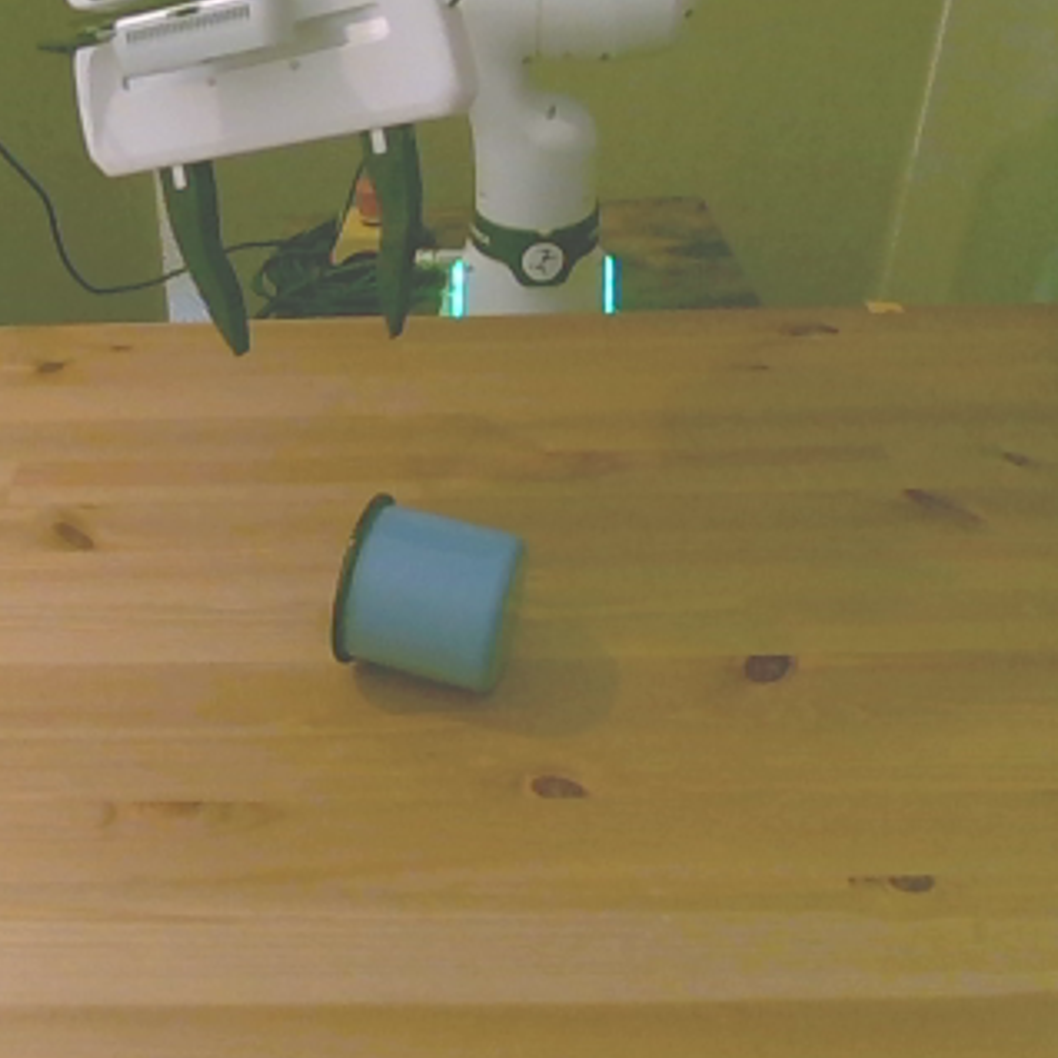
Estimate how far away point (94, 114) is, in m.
0.652
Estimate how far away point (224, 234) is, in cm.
67.0
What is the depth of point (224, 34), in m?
0.617
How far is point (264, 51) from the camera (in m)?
0.612
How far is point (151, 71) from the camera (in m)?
0.638
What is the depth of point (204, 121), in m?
0.631
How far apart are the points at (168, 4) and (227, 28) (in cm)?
3.0
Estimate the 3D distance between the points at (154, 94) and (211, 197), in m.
0.058
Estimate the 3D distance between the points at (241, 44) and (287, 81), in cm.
3.0
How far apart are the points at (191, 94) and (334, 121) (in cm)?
7.6
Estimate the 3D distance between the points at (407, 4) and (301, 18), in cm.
5.4
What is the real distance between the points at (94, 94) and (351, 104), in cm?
13.7
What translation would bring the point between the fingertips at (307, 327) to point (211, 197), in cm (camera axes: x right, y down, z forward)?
-4.9, -6.6, -0.2
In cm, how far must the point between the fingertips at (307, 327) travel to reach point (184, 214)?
8.4
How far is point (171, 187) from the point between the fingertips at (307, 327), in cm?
9.8
